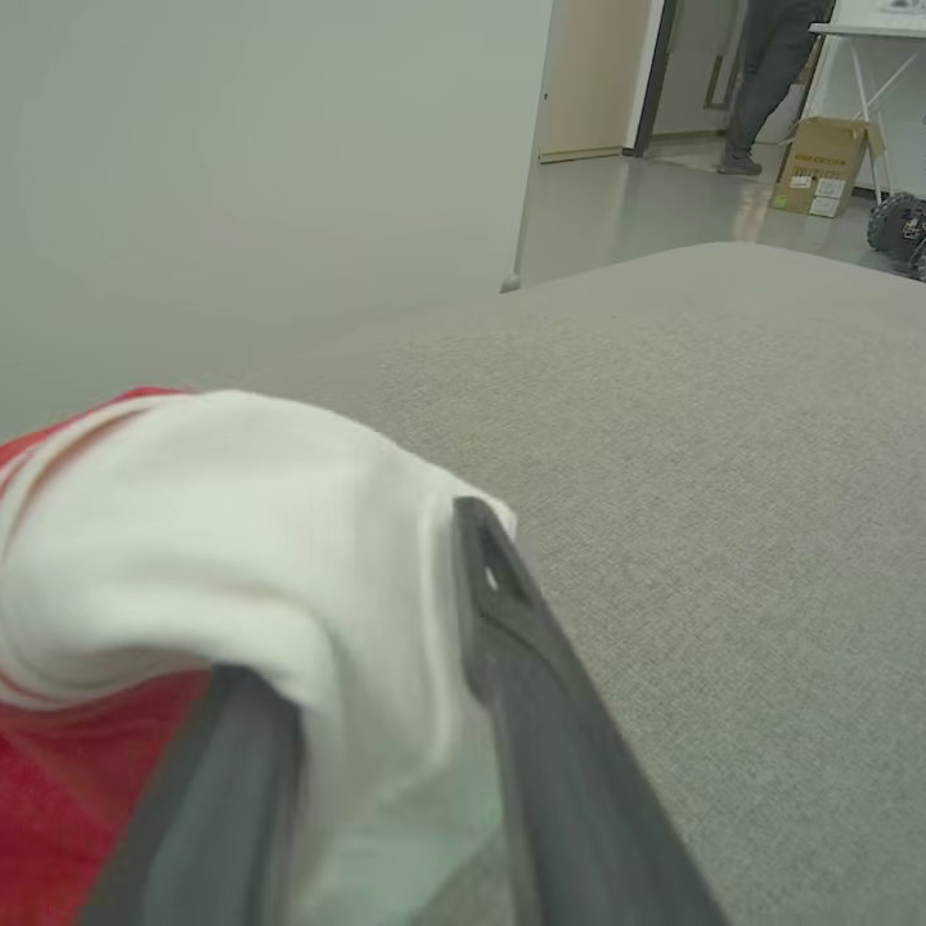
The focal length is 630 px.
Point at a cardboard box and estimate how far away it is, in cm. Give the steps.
Pixel: (830, 149)
Edge pixels: (787, 154), (857, 177)
Apparent size = √((857 − 787)² + (177 − 154)²) = 74 px
Real size ≈ 28.0 cm
Distance from the camera = focal length × real size / apparent size = 630 × 28.0 / 74 = 238.4 cm
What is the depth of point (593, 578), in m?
0.267
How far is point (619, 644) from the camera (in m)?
0.239
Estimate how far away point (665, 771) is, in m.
0.200
